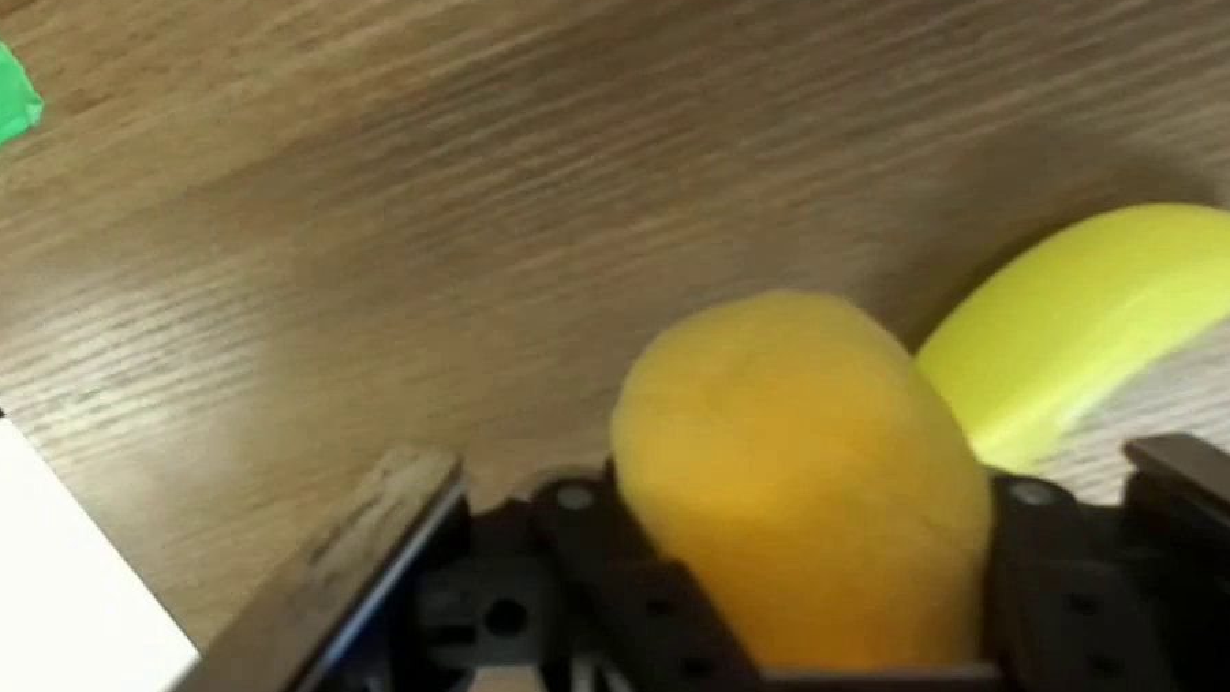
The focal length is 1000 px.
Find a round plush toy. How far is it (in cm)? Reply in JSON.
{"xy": [804, 482], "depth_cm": 12.6}
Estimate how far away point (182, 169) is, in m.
0.228
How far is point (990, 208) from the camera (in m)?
0.219
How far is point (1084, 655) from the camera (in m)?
0.089
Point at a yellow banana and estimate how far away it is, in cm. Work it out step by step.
Pixel: (1143, 275)
Endpoints: (1046, 240), (1142, 367)
Span in pixels = √((1142 − 1046)² + (367 − 240)²) = 159 px
Physical span ≈ 3.2 cm
Depth = focal length × physical span / span in pixels = 1000 × 3.2 / 159 = 20.1 cm
